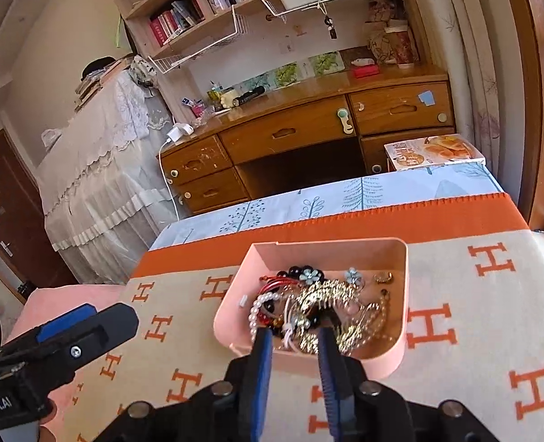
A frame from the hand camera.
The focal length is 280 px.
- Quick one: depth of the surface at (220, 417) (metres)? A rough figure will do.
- 0.06 m
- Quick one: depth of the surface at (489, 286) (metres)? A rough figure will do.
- 0.20 m
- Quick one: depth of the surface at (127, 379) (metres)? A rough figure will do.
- 0.29 m
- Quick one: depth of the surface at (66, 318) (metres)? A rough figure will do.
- 0.16 m
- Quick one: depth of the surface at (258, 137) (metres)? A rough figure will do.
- 0.98 m
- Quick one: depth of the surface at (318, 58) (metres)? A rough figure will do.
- 1.19 m
